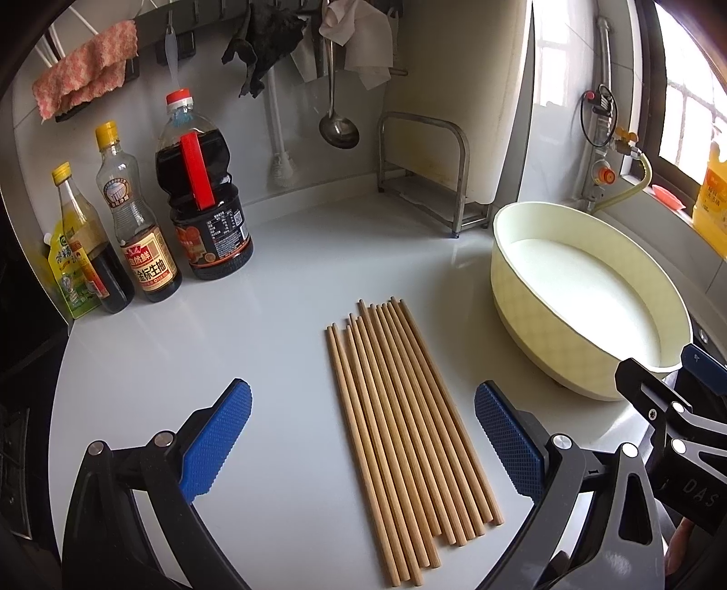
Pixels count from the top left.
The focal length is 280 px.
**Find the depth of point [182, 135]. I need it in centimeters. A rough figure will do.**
22 cm

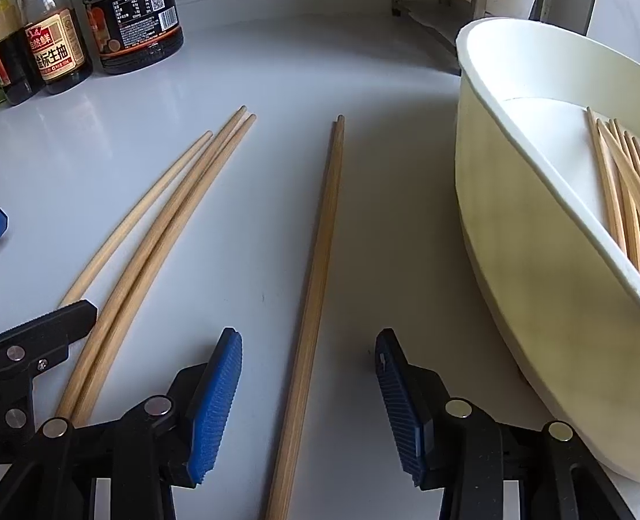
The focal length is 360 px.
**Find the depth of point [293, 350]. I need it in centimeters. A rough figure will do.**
13 cm

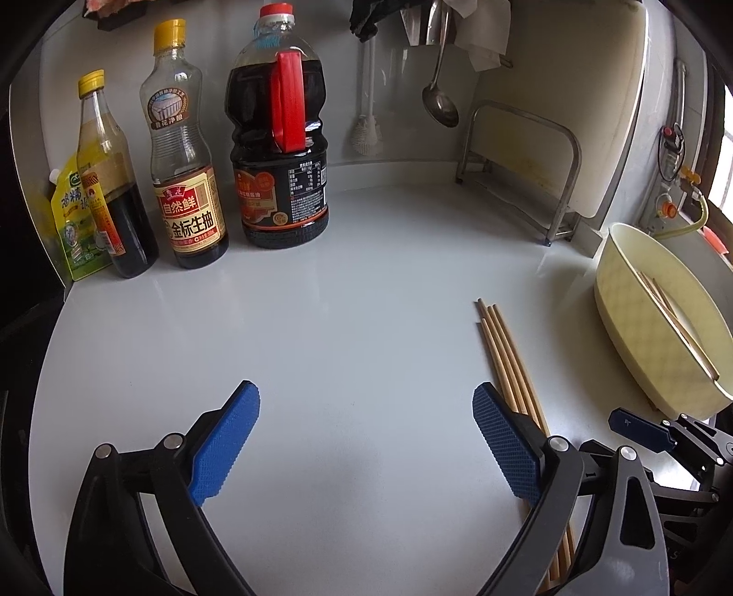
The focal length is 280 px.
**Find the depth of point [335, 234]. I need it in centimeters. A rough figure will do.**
31 cm

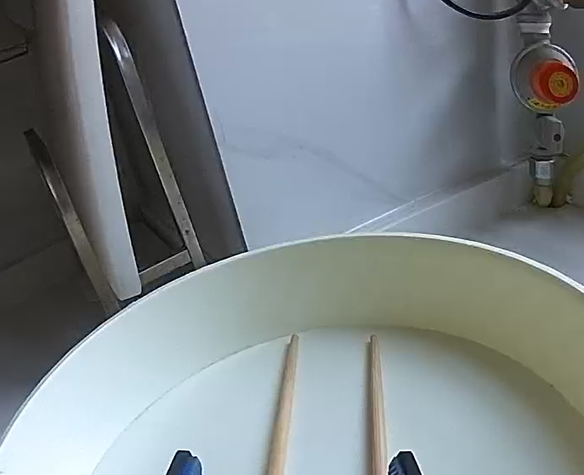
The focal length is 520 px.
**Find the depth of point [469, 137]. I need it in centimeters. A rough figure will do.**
43 cm

